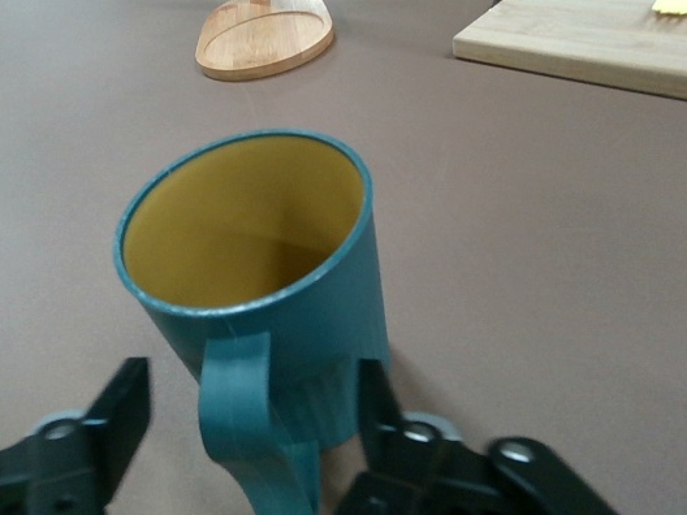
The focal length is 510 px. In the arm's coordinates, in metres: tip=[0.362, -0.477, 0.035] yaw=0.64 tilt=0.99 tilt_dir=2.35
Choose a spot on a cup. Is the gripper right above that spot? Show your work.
Cup: pixel (247, 229)
Where the gripper would land: (252, 399)
Gap right in the image ≈ -0.002 m
Gap up in the image ≈ 0.071 m
Image right, in the arm's axes = (cos(yaw), sin(yaw)) = (cos(0.64), sin(0.64)) = (0.802, 0.597)
Image up, in the arm's axes = (-sin(yaw), cos(yaw)) = (-0.597, 0.802)
Move = gap right × image right + gap up × image up = -0.002 × (0.802, 0.597) + 0.071 × (-0.597, 0.802) = (-0.044, 0.056) m
New position = tip + move = (0.362, -0.477) + (-0.044, 0.056) = (0.318, -0.421) m
Distance to move = √((-0.044)² + 0.056²) = 0.071 m
Lined up (within 0.02 m)? 0.071 ≥ 0.02, so no
